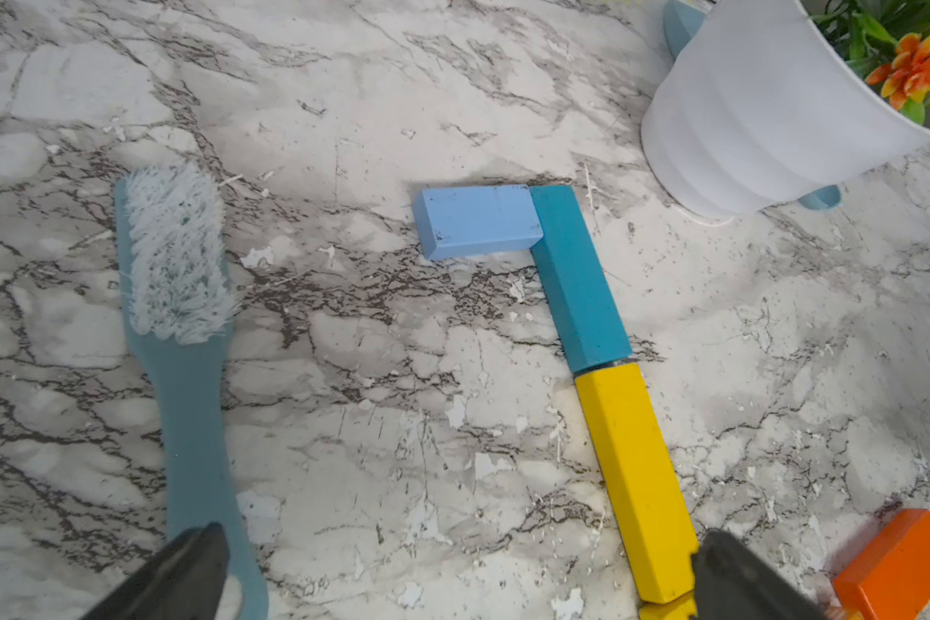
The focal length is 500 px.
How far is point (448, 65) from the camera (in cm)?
28.8
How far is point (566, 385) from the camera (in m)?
0.239
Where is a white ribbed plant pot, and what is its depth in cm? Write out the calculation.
Pixel: (765, 124)
Edge pixels: (683, 49), (853, 175)
Size in the image = sqrt((853 - 683)**2 + (175 - 49)**2) = 212 px
True size ~ 10.8 cm
Depth = focal length * true size / size in the image = 500 * 10.8 / 212 = 25.5 cm
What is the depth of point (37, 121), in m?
0.190
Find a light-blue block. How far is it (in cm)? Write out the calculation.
Pixel: (467, 219)
Edge pixels: (474, 187), (481, 253)
Size in the image = sqrt((481 - 474)**2 + (253 - 187)**2) = 66 px
True size ~ 3.1 cm
Depth = focal length * true size / size in the image = 500 * 3.1 / 66 = 23.5 cm
